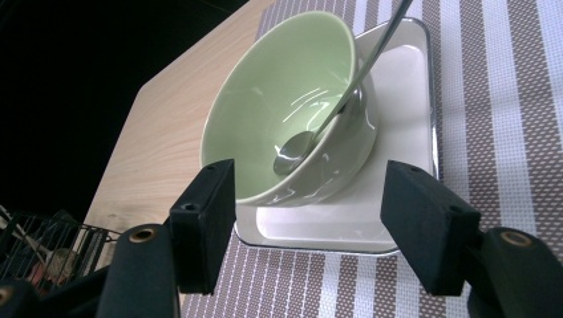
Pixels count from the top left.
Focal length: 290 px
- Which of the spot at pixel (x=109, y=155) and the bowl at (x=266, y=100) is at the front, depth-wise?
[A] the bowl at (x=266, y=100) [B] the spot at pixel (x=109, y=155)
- [A]
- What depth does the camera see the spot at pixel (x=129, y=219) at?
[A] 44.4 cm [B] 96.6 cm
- [A]
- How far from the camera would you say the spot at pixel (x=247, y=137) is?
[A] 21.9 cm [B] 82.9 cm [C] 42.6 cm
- [A]
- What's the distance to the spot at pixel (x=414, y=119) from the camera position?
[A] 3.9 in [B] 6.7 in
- [B]
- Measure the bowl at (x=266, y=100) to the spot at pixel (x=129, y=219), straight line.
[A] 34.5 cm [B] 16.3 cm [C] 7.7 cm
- [A]
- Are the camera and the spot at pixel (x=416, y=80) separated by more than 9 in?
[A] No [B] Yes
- [A]
